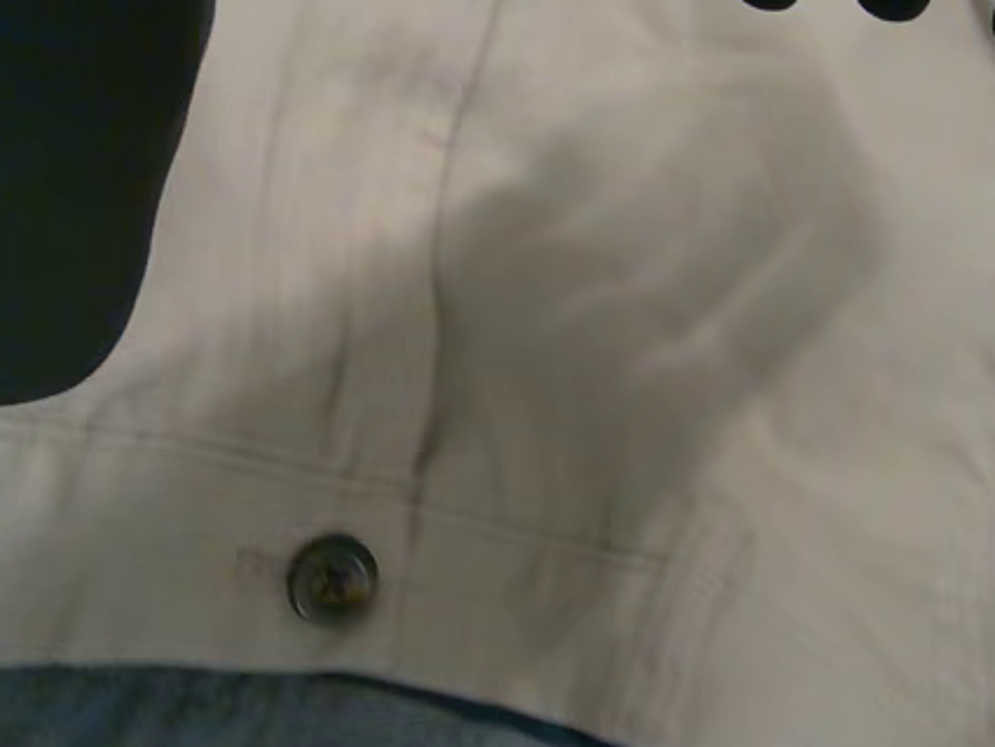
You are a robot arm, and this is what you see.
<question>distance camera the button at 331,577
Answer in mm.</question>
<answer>179</answer>
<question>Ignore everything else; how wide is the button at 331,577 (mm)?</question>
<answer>17</answer>
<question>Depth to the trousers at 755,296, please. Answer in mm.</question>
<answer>246</answer>
